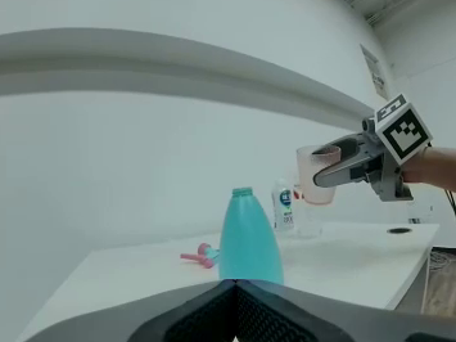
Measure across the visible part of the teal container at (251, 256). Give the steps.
Physical size ≈ 5.6 cm
Edges: (221, 235), (274, 235)
Size in the image = 274 - 221 = 53 px
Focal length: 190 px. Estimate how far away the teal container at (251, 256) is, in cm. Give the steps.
Depth = focal length × physical size / size in the image = 190 × 5.6 / 53 = 20.1 cm
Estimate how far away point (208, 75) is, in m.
0.825
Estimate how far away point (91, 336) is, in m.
0.047
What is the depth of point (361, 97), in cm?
121.8
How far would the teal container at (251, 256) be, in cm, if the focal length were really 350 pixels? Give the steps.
Depth = focal length × physical size / size in the image = 350 × 5.6 / 53 = 37.0 cm
